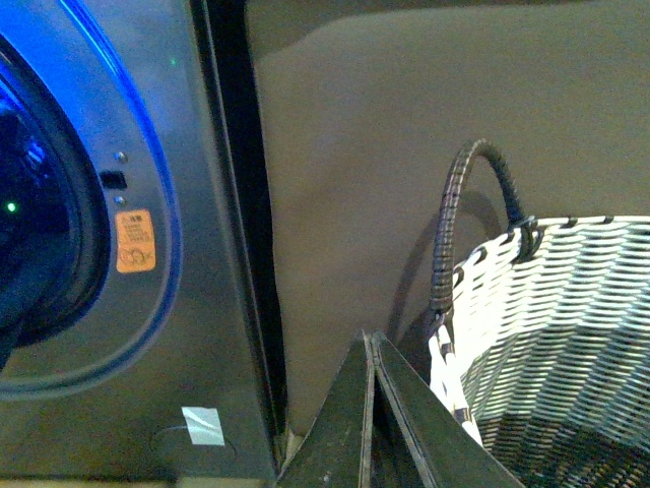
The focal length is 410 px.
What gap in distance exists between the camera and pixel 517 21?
0.259 m

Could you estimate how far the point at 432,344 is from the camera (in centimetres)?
20.6

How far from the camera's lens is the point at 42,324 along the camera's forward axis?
41.3cm

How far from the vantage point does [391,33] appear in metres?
0.266

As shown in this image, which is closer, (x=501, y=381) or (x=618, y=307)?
(x=618, y=307)

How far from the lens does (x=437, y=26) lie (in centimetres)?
26.3

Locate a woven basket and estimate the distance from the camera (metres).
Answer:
(569, 325), 0.386 metres

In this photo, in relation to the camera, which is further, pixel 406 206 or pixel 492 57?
pixel 406 206

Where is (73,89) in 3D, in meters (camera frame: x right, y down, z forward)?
(-0.177, -0.112, 0.281)

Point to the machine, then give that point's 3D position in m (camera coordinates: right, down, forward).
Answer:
(153,357), at (-0.178, 0.113, 0.418)

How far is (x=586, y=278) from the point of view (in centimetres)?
35.4

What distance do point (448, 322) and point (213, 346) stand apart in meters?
0.267

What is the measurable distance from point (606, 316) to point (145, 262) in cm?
42.9

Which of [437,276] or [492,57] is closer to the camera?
[437,276]

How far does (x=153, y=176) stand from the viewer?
31.3cm

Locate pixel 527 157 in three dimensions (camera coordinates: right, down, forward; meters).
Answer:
(0.153, -0.070, 0.305)

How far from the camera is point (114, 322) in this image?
1.324ft

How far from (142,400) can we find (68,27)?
373 millimetres

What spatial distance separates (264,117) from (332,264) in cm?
14.2
